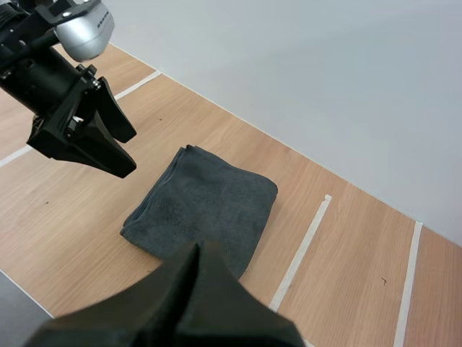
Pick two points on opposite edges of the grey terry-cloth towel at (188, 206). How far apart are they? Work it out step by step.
Actual span ≈ 17.9 cm
Opposite edges: (151, 190), (259, 238)
Span in pixels = sqrt((259 - 151)^2 + (238 - 190)^2) = 118 px
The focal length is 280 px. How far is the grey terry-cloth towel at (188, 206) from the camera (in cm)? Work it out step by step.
Distance from the camera = focal length * actual span / span in pixels = 280 * 17.9 / 118 = 42.5 cm
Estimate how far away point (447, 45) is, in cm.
33.1
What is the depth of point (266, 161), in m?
0.524
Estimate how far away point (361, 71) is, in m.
0.401
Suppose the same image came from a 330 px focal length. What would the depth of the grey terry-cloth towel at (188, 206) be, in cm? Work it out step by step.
Distance from the camera = focal length * actual span / span in pixels = 330 * 17.9 / 118 = 50.1 cm
